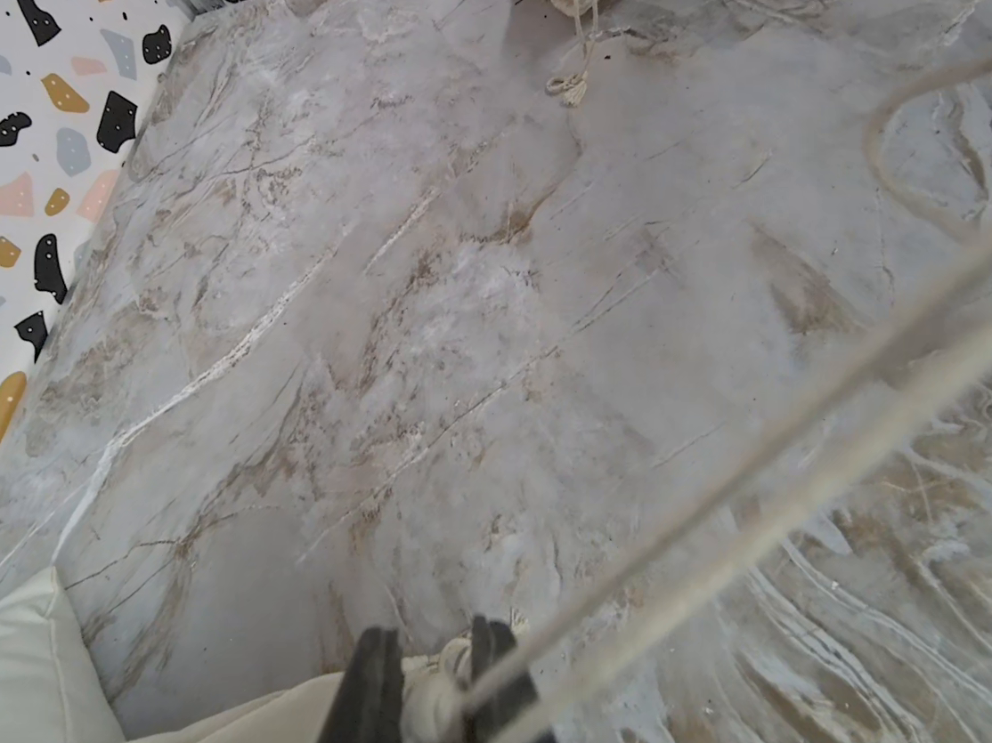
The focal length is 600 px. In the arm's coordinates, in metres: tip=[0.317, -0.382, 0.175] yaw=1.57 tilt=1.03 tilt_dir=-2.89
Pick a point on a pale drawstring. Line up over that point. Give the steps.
Pale drawstring: at (568, 87)
Where the gripper would land: (609, 667)
Gap right in the image ≈ 0.019 m (measured in the arm's xy plane; from this camera angle, the point appears left of the landing spot)
Gap up in the image ≈ 0.283 m
Image right, in the arm's axes = (cos(yaw), sin(yaw)) = (cos(1.57), sin(1.57)) = (0.001, 1.000)
Image up, in the arm's axes = (-sin(yaw), cos(yaw)) = (-1.000, 0.001)
Move = gap right * image right + gap up * image up = 0.019 * (0.001, 1.000) + 0.283 * (-1.000, 0.001) = (-0.283, 0.019) m
New position = tip + move = (0.317, -0.382) + (-0.283, 0.019) = (0.034, -0.363) m
Length of the move = sqrt((-0.283)^2 + 0.019^2) = 0.284 m
Lined up to begin with (within 0.02 m)? 0.284 >= 0.02, so no
